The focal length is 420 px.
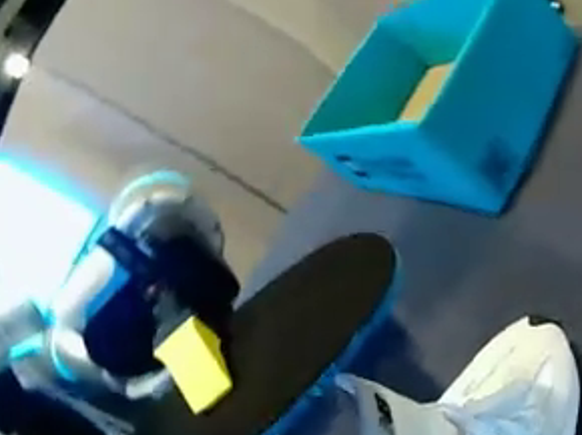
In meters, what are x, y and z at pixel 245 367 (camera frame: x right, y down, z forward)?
(-0.018, 0.063, 0.168)

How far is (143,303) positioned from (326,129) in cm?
55.1

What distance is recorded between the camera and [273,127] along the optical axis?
6.160 feet

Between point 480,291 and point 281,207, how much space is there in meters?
1.648

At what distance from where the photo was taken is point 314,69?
1.807 metres

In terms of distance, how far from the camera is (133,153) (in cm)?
182.2

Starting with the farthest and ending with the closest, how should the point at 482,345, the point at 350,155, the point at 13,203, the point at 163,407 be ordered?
the point at 13,203 > the point at 350,155 > the point at 482,345 > the point at 163,407

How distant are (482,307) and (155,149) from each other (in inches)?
67.08

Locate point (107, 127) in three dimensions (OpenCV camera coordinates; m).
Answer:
(-0.807, -0.440, 1.766)

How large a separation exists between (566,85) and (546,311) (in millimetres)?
303

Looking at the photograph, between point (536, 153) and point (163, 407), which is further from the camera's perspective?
point (536, 153)

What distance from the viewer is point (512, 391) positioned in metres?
0.218

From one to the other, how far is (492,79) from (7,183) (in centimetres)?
190.7

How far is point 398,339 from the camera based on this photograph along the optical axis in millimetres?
445

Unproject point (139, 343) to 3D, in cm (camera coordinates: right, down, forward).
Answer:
(-10.0, 8.2, 25.8)

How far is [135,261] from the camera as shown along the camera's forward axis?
0.779 feet

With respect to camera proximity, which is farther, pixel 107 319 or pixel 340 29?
pixel 340 29

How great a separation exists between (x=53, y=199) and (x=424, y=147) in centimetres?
177.0

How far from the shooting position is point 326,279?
180 mm

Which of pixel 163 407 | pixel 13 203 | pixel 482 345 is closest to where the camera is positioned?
pixel 163 407

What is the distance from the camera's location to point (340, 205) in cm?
78.1

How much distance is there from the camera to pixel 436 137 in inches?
15.17

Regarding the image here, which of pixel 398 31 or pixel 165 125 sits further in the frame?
pixel 165 125
